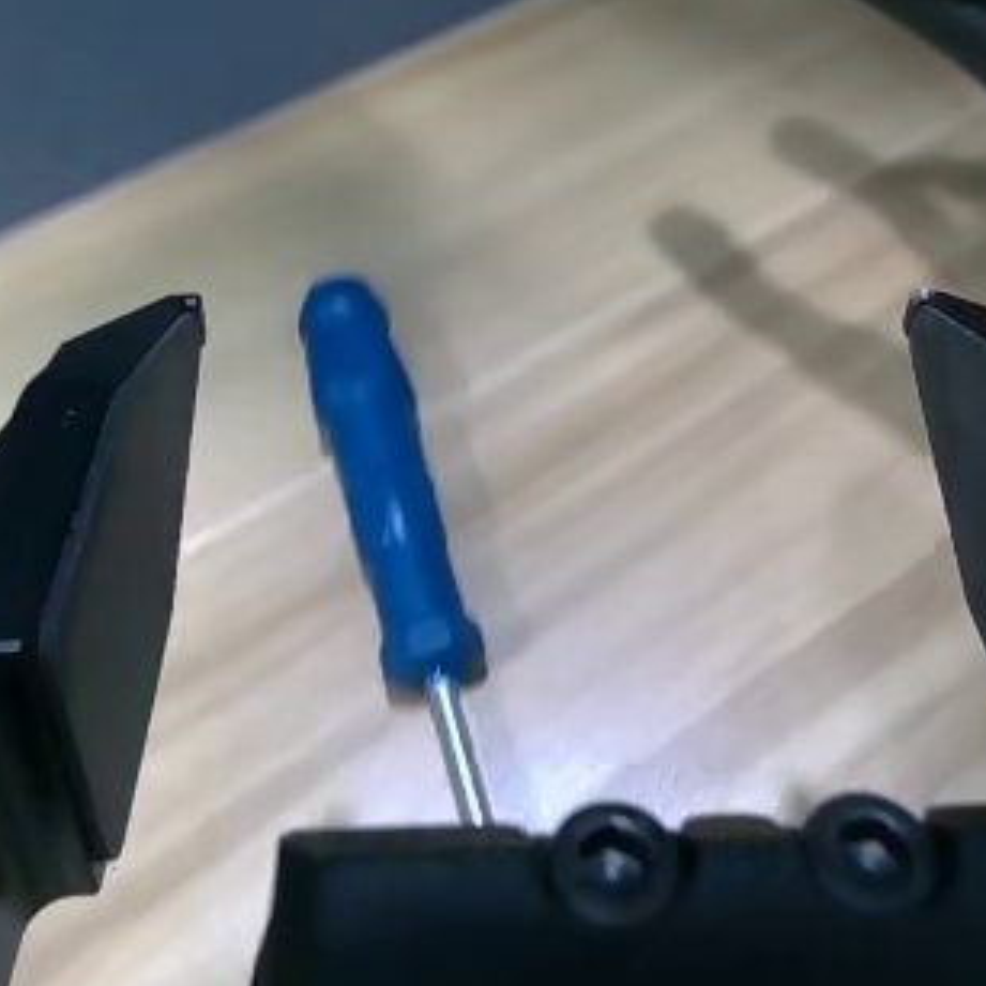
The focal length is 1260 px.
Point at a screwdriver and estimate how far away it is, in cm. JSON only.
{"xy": [364, 396], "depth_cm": 25.1}
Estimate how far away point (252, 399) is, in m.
0.266
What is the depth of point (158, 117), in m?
0.290
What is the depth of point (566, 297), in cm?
28.6
